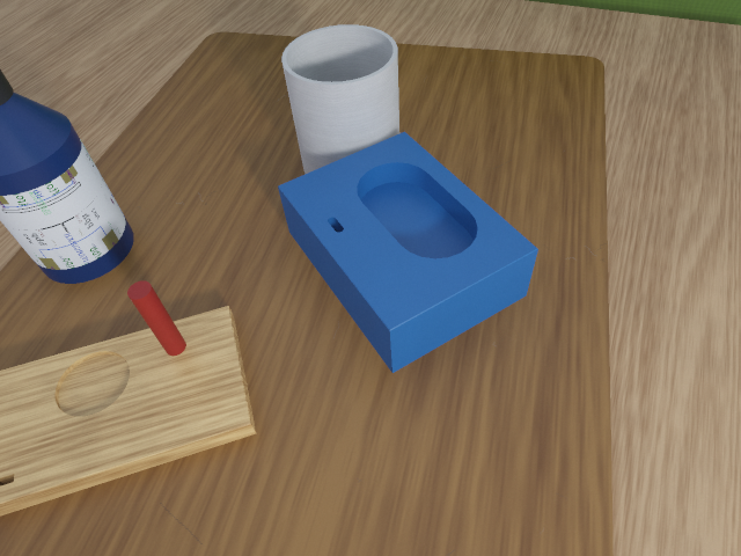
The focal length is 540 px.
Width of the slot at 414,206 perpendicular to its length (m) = 0.049
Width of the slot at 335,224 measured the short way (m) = 0.005
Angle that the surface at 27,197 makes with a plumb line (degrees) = 0
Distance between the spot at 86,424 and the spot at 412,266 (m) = 0.193
